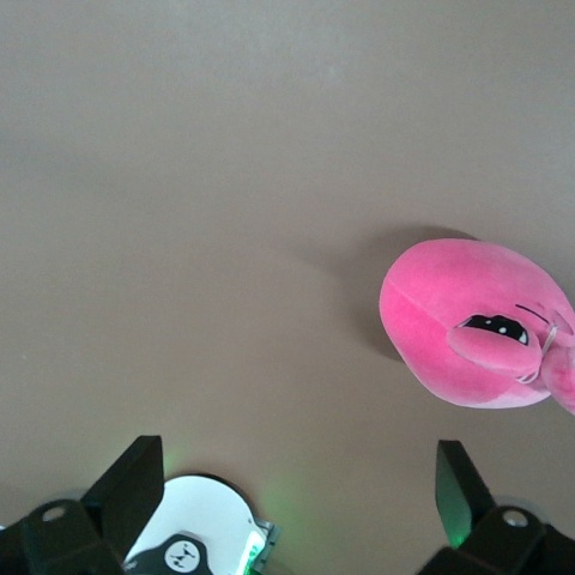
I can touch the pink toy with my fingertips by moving 4.6in right, 1.0in up and 6.6in forward.
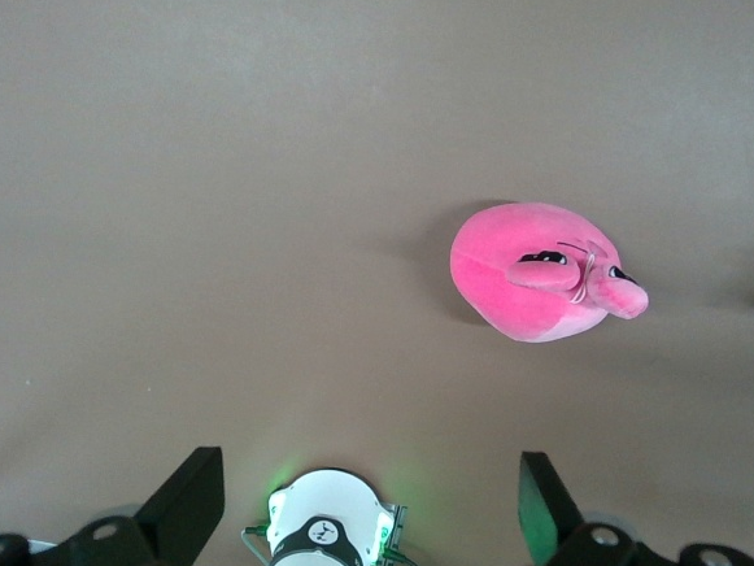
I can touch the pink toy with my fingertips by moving 4.9in right, 2.2in up and 10.6in forward.
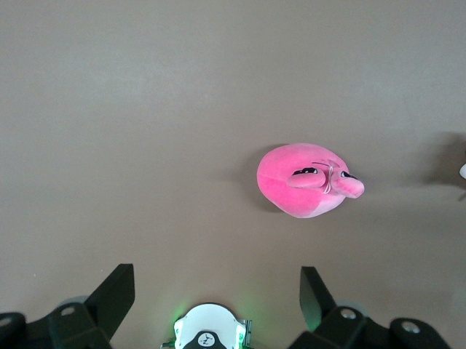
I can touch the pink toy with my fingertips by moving 4.7in right, 1.4in up and 11.6in forward.
